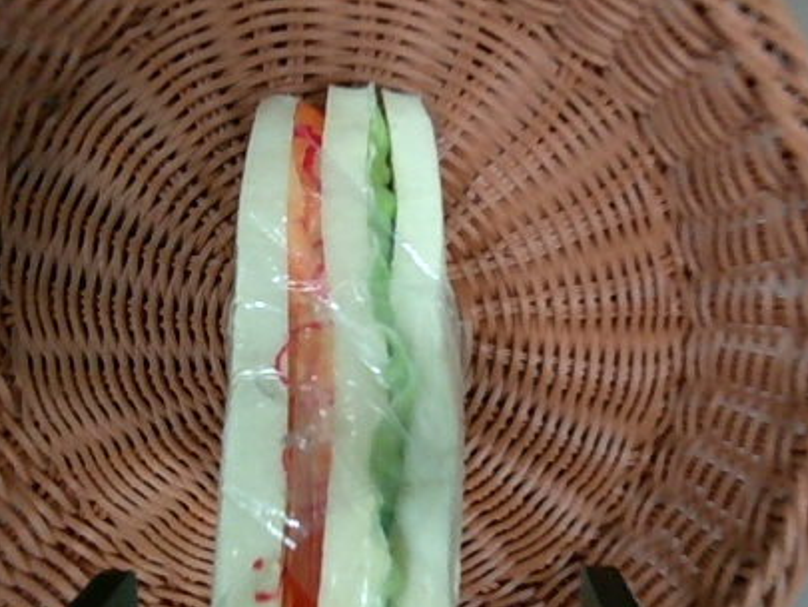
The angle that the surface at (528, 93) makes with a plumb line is 86 degrees.
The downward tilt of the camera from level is 77 degrees.
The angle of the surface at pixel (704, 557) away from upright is 27 degrees.
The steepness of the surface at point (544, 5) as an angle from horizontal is 52 degrees.
